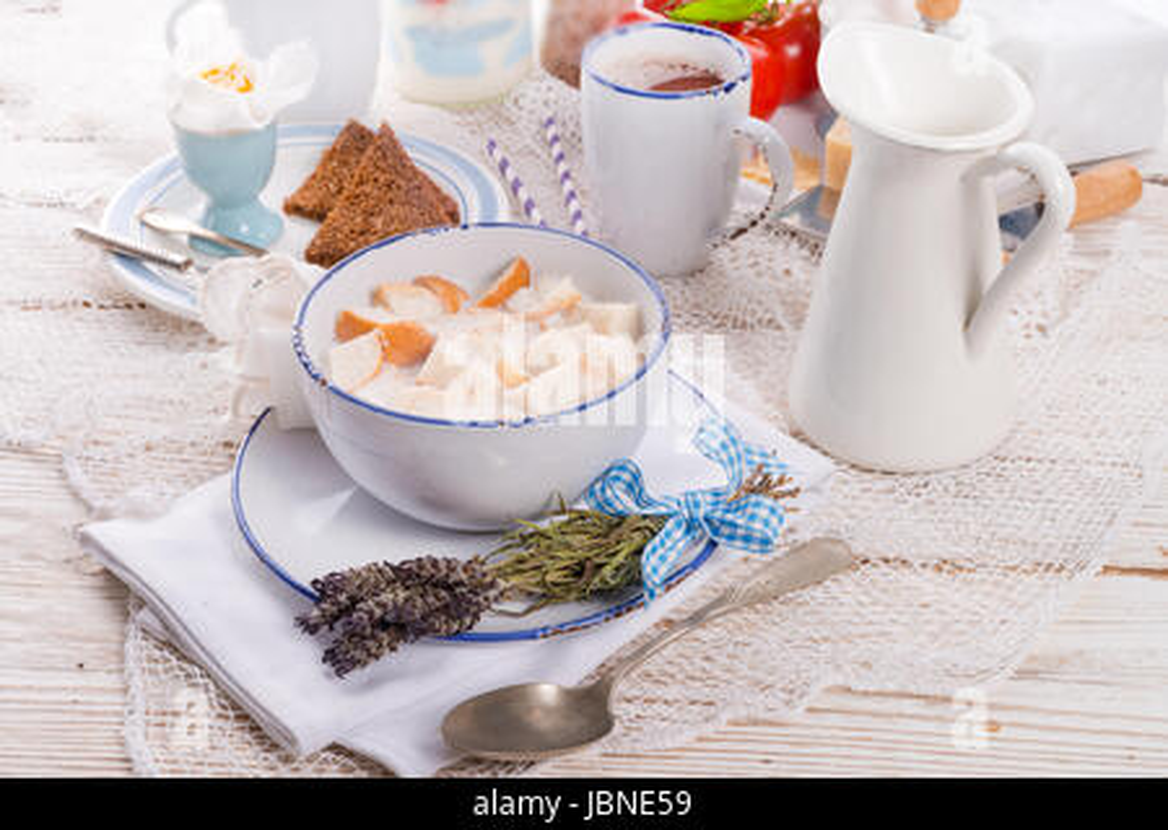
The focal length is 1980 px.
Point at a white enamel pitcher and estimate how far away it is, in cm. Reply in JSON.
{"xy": [920, 252], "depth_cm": 83.7}
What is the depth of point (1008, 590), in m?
0.82
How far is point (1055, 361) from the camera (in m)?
0.96
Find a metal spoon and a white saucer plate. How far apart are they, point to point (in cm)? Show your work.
Metal spoon: at (587, 706), depth ≈ 73.9 cm
White saucer plate: at (367, 530), depth ≈ 80.9 cm
Difference in the image plane ≈ 10.9 cm
Depth difference = 80.9 − 73.9 = 7.0 cm
Straight-line distance = √(difference in the image plane² + depth difference²) = √(10.9² + 7.0²) = 13.0 cm
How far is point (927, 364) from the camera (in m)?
0.85
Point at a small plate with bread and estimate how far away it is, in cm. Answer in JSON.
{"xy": [315, 201], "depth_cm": 106.6}
